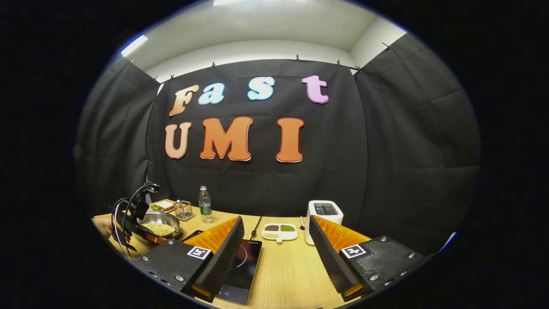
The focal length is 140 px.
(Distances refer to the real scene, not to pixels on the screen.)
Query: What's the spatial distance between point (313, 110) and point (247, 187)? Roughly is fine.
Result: Approximately 64 centimetres
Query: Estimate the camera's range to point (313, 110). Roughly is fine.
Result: Approximately 75 centimetres
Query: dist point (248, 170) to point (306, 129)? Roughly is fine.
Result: Approximately 42 centimetres
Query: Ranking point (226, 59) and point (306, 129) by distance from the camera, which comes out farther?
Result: Point (226, 59)
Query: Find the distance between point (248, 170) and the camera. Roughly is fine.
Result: Approximately 76 centimetres
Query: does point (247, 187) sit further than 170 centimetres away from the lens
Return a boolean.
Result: False
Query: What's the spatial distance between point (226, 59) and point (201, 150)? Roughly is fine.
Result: Approximately 110 centimetres
